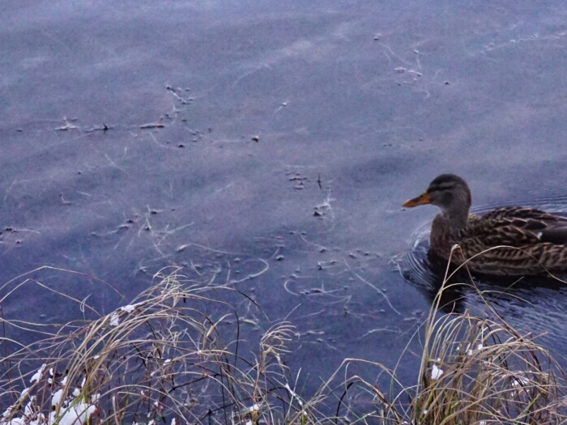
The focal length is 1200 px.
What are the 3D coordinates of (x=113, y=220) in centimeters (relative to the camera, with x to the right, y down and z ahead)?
(-92, 4, 653)

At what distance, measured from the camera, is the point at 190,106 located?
758cm

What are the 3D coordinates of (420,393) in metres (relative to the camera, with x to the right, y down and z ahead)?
(0.47, 0.62, 4.11)

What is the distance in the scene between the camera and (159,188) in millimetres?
6821

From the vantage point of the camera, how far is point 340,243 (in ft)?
20.9

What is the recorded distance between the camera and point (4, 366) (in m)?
5.25

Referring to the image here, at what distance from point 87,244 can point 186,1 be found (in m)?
3.05

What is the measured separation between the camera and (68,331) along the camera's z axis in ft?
18.4

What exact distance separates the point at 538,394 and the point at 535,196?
2855 millimetres

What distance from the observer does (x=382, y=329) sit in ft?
18.8

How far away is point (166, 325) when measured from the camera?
18.0ft

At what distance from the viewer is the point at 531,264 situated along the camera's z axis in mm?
6341

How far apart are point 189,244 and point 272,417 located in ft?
5.40

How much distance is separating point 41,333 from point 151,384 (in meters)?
0.93

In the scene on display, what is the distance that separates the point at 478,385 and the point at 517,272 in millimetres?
2539

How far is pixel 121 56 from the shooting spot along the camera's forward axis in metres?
8.19

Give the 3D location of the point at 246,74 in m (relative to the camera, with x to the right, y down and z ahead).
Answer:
(-0.24, -0.90, 7.92)

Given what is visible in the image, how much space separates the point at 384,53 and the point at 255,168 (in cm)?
162
